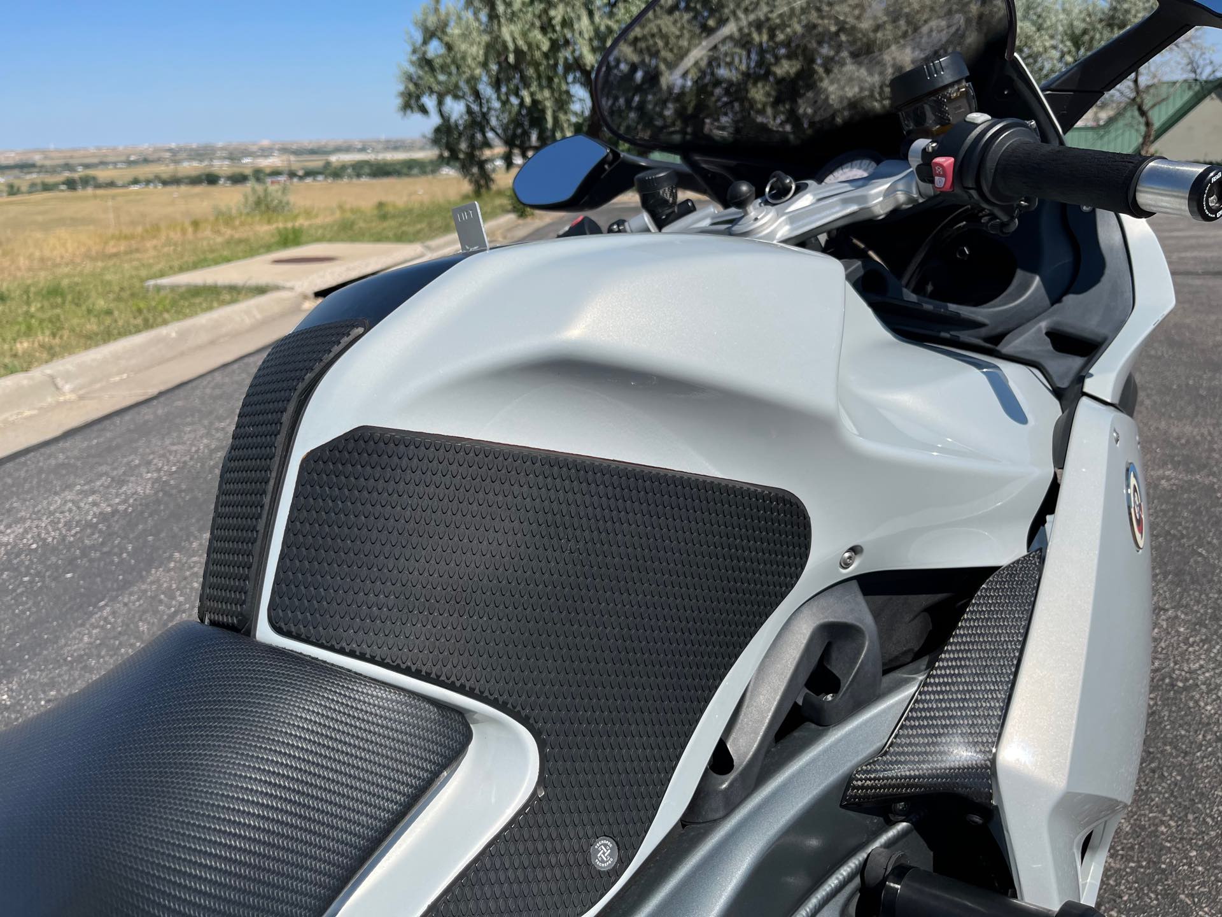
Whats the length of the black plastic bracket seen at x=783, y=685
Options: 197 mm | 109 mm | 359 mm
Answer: 197 mm
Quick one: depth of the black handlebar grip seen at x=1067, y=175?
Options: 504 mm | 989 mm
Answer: 989 mm
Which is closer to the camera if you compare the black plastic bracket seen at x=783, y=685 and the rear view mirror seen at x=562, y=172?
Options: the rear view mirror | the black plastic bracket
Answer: the black plastic bracket
